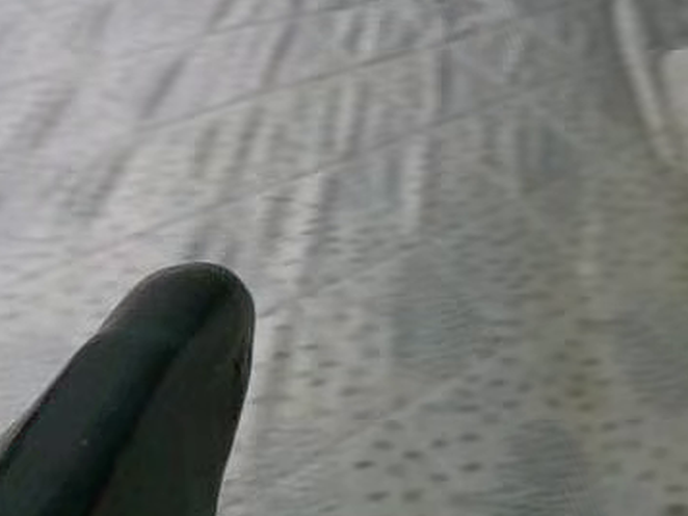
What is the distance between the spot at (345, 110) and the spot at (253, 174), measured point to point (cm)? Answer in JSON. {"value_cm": 10.7}
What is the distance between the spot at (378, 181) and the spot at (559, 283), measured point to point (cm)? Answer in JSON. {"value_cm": 15.6}
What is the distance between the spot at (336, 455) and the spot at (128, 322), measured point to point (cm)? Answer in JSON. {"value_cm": 37.2}
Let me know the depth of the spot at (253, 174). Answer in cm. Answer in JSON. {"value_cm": 59.0}
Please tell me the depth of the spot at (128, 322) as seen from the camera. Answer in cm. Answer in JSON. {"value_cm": 8.5}
